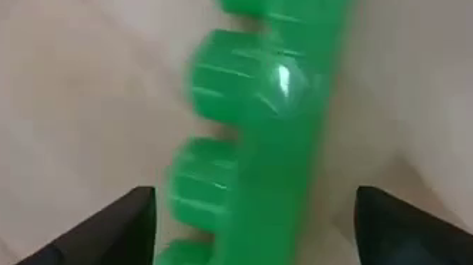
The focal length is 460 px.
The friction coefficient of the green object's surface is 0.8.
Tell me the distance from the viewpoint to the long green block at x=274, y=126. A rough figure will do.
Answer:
4in
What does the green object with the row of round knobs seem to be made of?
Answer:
It seems to be made of shiny plastic.
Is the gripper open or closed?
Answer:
It is open.
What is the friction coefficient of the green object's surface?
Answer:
The friction coefficient of the green object's surface is 0.8.
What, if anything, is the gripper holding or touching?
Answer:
Nothing, as far as can be seen.
